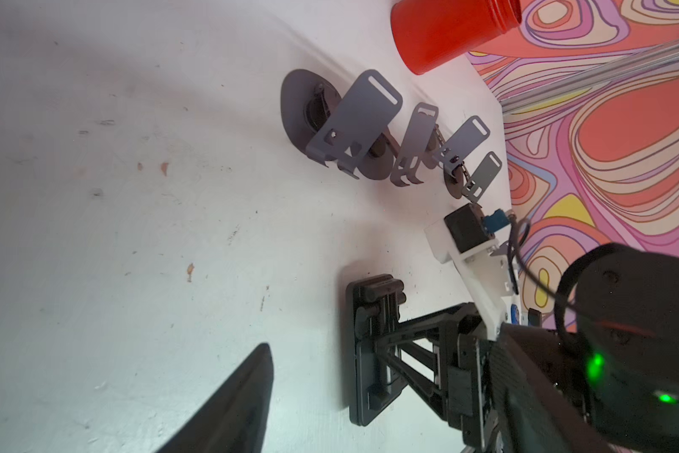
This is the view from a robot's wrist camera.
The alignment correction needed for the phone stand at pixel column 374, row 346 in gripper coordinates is 0.001 m to the right and 0.141 m down.
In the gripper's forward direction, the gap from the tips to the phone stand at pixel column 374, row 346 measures 0.112 m.
